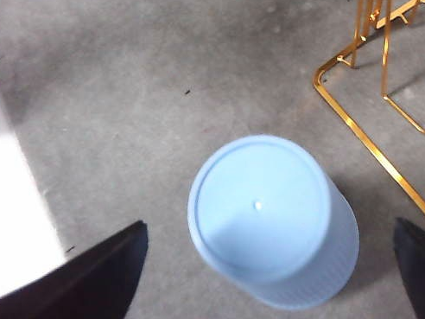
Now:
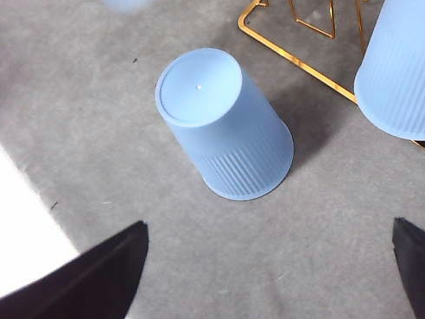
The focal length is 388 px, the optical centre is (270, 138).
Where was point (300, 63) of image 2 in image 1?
[377, 153]
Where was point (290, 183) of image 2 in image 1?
[339, 307]
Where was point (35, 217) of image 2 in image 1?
[48, 256]
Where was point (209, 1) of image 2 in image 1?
[284, 39]
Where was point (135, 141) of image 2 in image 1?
[170, 195]
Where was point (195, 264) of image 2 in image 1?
out of view
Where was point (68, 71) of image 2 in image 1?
[111, 84]
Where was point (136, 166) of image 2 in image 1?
[167, 228]
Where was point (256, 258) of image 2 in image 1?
out of view
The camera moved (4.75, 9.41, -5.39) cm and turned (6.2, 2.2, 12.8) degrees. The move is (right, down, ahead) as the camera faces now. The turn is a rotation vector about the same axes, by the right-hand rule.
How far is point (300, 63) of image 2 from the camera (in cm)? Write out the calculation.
In image 1: (377, 153)
Lens distortion: small
Corrected for the turn = (377, 153) rotated by (-6.2, -2.2, -12.8) degrees = (367, 172)
Parallax in y = 172 − 63 = 109 px
Pixels from centre = 172 − 138 = 34 px
Depth = (focal length × move down − pixels from centre × move ahead) ÷ parallax = (388 × 9.41 − 34 × (-5.39)) ÷ 109 = (3651.08 − (-183.26)) ÷ 109 = 3834.34 ÷ 109 = 35.2 cm
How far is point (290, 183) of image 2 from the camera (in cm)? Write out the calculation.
In image 1: (339, 307)
Lens distortion: small
Corrected for the turn = (339, 307) rotated by (-6.2, -2.2, -12.8) degrees = (369, 338)
Parallax in y = 338 − 183 = 155 px
Pixels from centre = 338 − 138 = 200 px
Depth = (focal length × move down − pixels from centre × move ahead) ÷ parallax = (388 × 9.41 − 200 × (-5.39)) ÷ 155 = (3651.08 − (-1078)) ÷ 155 = 4729.08 ÷ 155 = 30.5 cm
